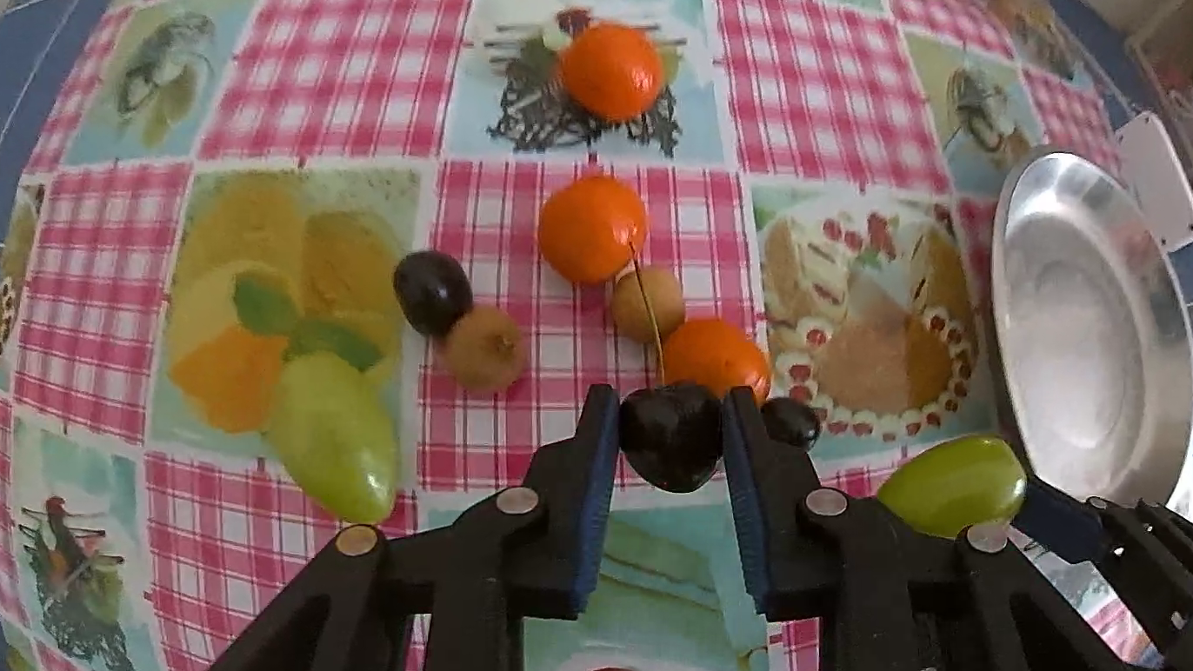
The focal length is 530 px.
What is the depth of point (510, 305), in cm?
18.0
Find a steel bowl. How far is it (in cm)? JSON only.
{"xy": [1096, 351], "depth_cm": 23.8}
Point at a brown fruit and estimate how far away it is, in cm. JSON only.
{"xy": [483, 351], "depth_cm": 15.1}
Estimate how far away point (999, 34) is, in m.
0.323
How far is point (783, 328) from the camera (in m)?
0.200
